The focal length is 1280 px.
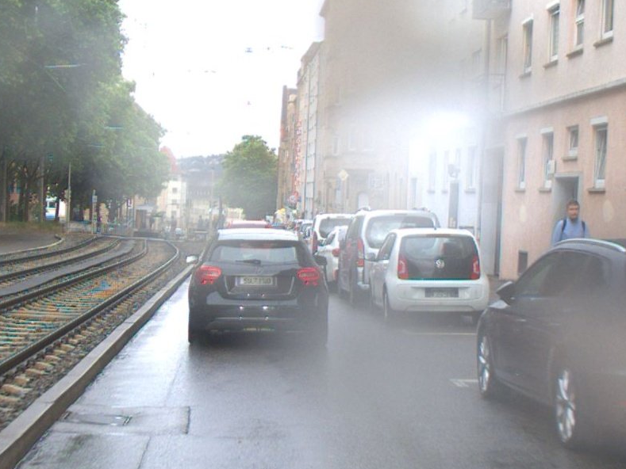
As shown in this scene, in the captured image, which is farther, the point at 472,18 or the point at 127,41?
the point at 127,41

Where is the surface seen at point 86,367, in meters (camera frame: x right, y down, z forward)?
(-2.16, 1.21, 12.19)

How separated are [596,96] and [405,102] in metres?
29.5

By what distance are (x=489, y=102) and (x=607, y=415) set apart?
28.5 m

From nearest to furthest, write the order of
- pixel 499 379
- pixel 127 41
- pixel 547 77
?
pixel 499 379 < pixel 547 77 < pixel 127 41

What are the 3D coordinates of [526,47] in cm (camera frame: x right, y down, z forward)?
(536, -446, 3227)

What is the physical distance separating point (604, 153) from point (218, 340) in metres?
12.4

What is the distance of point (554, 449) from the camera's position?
28.6 feet

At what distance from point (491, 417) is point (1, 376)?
4585mm

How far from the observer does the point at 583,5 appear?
27.4 m

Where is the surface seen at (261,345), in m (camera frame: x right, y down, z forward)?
(-0.64, 1.31, 15.83)

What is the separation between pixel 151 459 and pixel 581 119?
64.2 ft

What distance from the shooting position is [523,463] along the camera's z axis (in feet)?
27.4

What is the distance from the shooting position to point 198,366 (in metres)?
13.4

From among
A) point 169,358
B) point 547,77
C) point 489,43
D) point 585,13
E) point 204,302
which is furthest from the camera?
point 489,43

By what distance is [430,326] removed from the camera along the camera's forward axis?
19509 mm

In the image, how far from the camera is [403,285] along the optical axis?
19702mm

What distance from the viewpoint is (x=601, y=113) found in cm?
2508

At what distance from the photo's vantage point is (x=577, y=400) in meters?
9.00

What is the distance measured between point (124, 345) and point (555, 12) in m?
17.6

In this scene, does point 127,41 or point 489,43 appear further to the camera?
point 127,41

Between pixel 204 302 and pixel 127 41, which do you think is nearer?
pixel 204 302

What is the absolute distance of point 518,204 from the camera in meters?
32.3
